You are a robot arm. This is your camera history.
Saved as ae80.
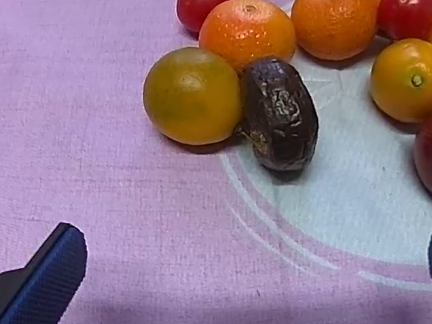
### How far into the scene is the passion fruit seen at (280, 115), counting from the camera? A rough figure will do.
Seen from the camera, the passion fruit seen at (280, 115) lies at a depth of 141 mm.

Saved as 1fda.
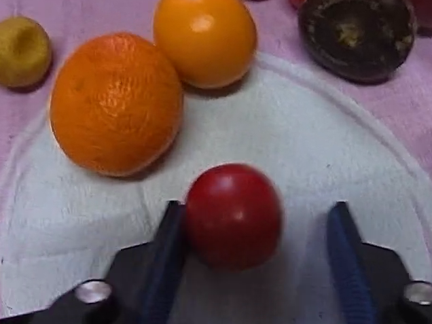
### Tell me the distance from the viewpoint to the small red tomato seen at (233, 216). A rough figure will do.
The small red tomato seen at (233, 216) appears at a camera distance of 106 mm.

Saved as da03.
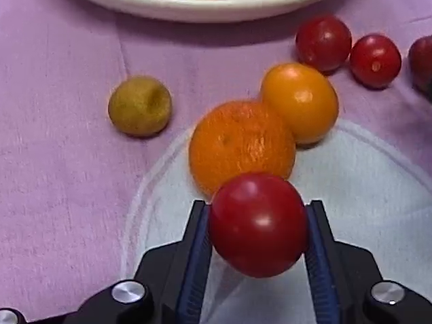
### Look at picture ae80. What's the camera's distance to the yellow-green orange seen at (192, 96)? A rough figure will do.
The yellow-green orange seen at (192, 96) has a depth from the camera of 153 mm.

